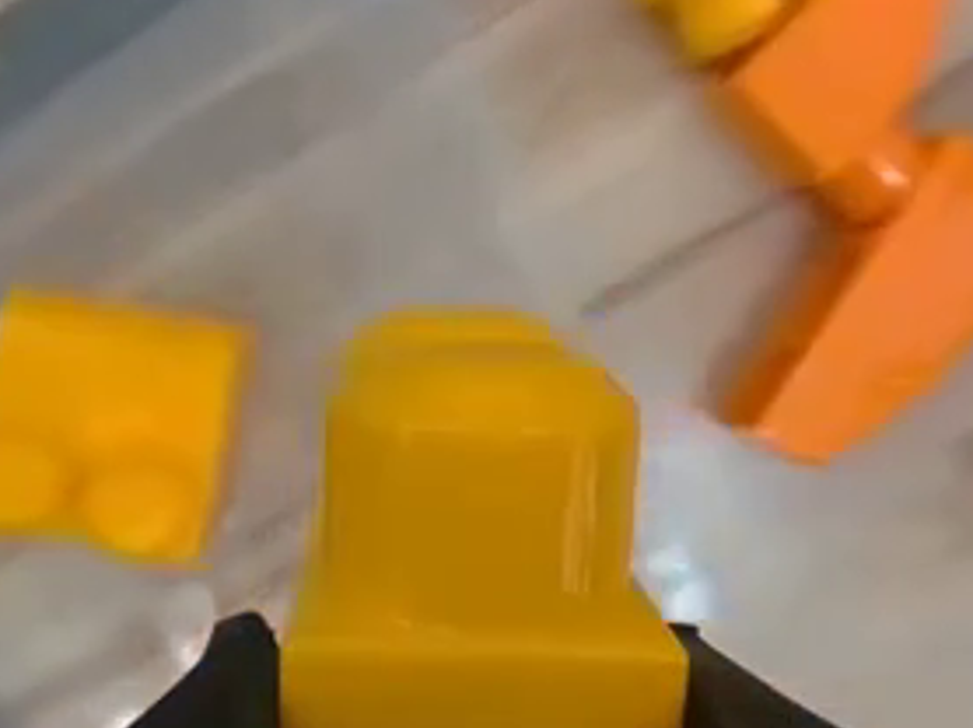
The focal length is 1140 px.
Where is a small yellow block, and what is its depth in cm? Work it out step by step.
Location: (117, 376)
Opposite edges: (82, 538), (126, 304)
Span in the image = sqrt((126 - 82)^2 + (538 - 304)^2) = 238 px
Real span: about 6.3 cm
Distance = focal length * real span / span in the image = 1140 * 6.3 / 238 = 30.2 cm
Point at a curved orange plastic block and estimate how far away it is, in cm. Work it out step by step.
Location: (901, 292)
Opposite edges: (835, 250), (947, 366)
Span in the image = sqrt((947 - 835)^2 + (366 - 250)^2) = 161 px
Real span: about 4.3 cm
Distance = focal length * real span / span in the image = 1140 * 4.3 / 161 = 30.4 cm
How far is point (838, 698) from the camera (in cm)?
35.2
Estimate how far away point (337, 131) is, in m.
0.32
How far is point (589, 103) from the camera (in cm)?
32.2
